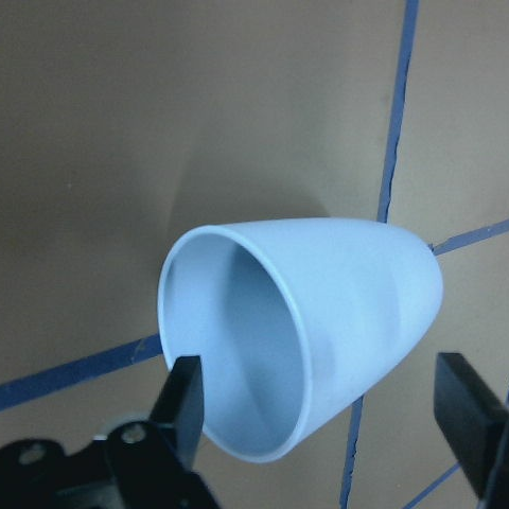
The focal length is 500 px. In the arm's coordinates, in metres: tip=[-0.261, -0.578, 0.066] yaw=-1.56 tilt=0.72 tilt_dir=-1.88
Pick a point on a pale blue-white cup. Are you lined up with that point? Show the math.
Pale blue-white cup: pixel (298, 312)
Where the gripper would land if it went straight down: (320, 373)
Offset right in the image ≈ -0.013 m
Offset up in the image ≈ 0.030 m
Image right, in the arm's axes = (cos(yaw), sin(yaw)) = (cos(-1.56), sin(-1.56)) = (0.011, -1.000)
Image up, in the arm's axes = (-sin(yaw), cos(yaw)) = (1.000, 0.011)
Move = offset right × image right + offset up × image up = -0.013 × (0.011, -1.000) + 0.030 × (1.000, 0.011) = (0.030, 0.013) m
New position = tip + move = (-0.261, -0.578) + (0.030, 0.013) = (-0.231, -0.565) m
Distance to move = √(0.030² + 0.013²) = 0.033 m
Lined up (within 0.02 m)? 0.033 ≥ 0.02, so no
